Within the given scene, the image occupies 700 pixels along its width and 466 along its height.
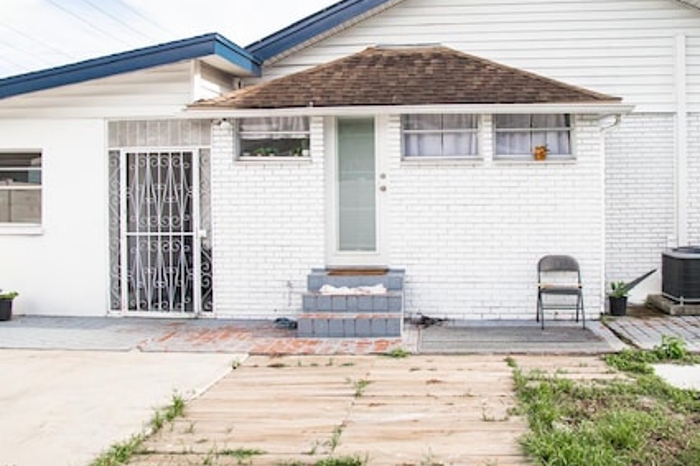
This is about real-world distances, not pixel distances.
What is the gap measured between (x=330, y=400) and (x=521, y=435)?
1623 millimetres

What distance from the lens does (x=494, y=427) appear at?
4.93 m

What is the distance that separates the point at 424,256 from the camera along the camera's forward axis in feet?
28.9

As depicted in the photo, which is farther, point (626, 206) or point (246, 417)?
point (626, 206)

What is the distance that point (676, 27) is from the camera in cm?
977

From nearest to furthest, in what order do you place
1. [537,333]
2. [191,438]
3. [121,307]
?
[191,438]
[537,333]
[121,307]

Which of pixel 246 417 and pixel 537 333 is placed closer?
pixel 246 417

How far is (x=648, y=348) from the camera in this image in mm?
7168

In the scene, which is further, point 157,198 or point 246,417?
point 157,198

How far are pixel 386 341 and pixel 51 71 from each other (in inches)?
224

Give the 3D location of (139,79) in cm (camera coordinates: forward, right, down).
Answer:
(910, -287, -209)

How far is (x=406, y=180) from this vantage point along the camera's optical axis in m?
8.79

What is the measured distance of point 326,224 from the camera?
8.90 metres

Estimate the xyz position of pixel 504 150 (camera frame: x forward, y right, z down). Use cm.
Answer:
(880, 206, -110)

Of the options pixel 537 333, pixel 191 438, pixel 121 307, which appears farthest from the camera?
pixel 121 307

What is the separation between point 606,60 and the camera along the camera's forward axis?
32.4 feet

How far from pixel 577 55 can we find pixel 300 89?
428cm

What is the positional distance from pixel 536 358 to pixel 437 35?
5531mm

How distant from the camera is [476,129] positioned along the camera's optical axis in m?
8.78

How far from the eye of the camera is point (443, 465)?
4.30m

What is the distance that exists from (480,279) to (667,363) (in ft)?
8.75

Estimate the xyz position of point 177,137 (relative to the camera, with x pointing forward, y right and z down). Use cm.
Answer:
(919, -237, -132)

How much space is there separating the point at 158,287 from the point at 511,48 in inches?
246
